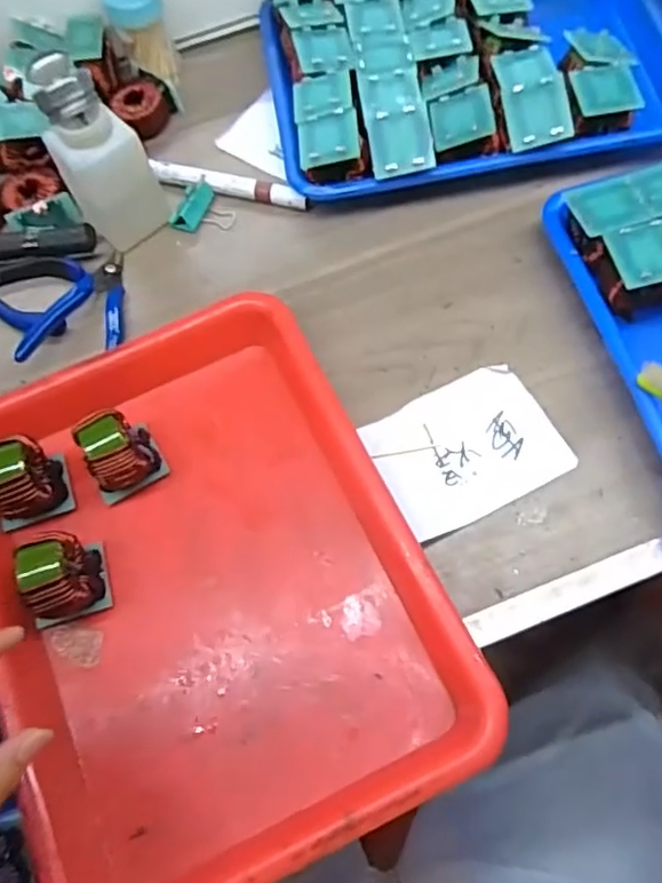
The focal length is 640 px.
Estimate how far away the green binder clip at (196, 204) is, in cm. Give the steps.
Edge pixels: (208, 184), (184, 232)
Actual size ≈ 4.3 cm
Size in pixels = √((208 - 184)² + (232 - 184)²) = 54 px
Depth = focal length · actual size / size in pixels = 640 · 4.3 / 54 = 51.0 cm
